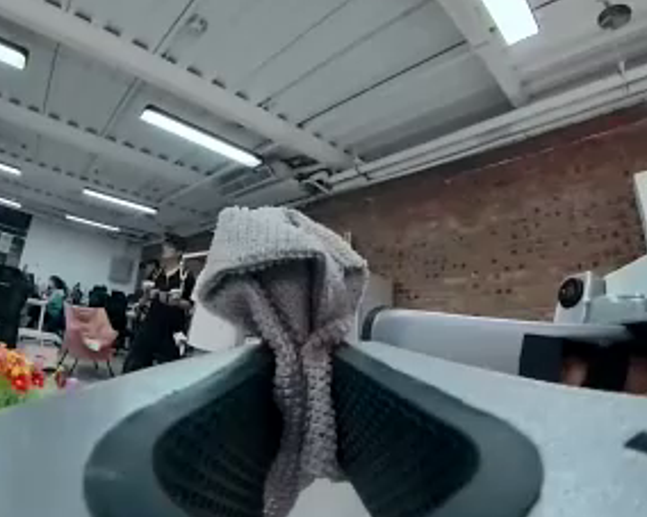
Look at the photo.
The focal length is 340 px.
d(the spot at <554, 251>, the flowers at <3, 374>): 10 feet
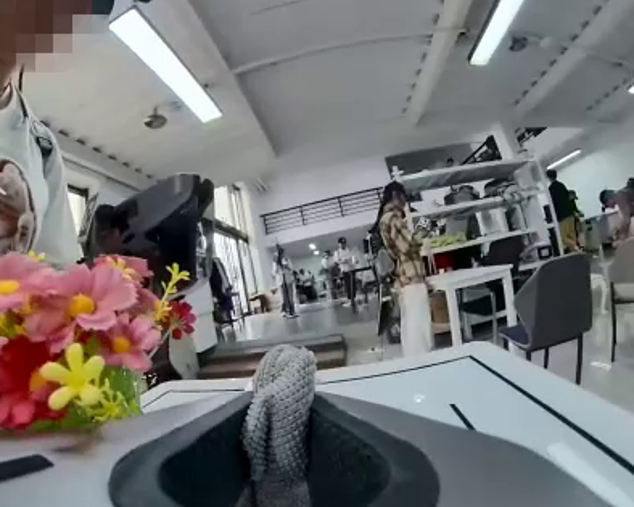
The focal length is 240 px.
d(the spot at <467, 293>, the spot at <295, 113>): 9 feet
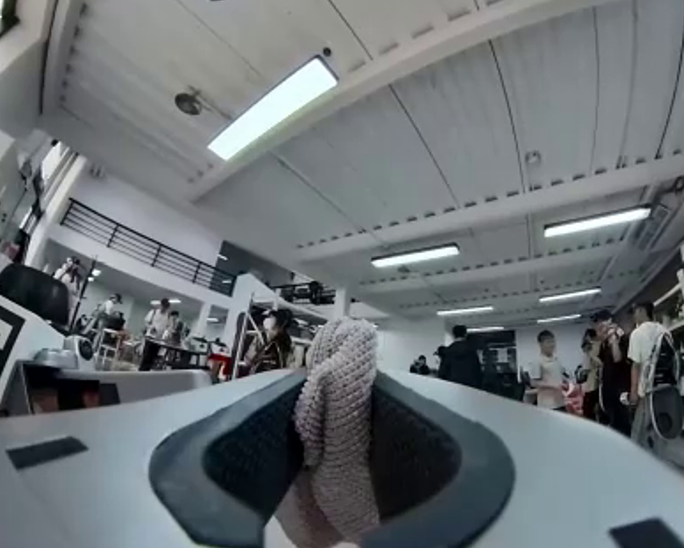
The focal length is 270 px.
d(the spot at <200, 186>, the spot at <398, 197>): 7 feet
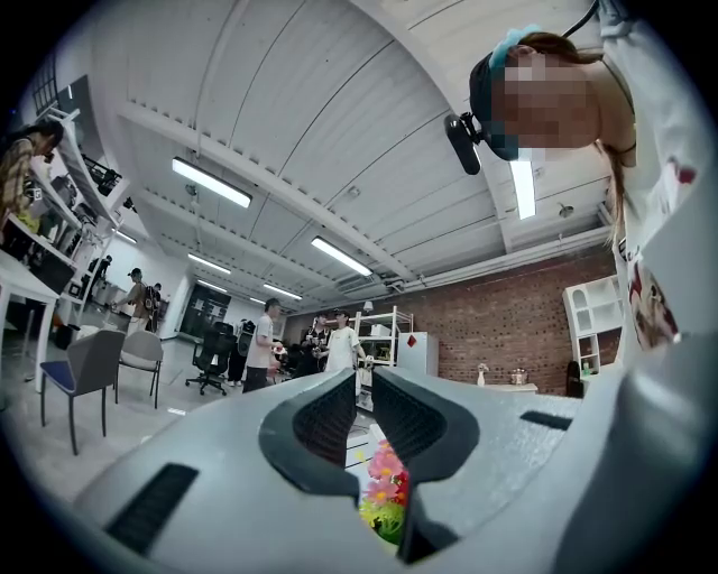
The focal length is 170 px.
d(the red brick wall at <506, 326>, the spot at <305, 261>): 14 feet
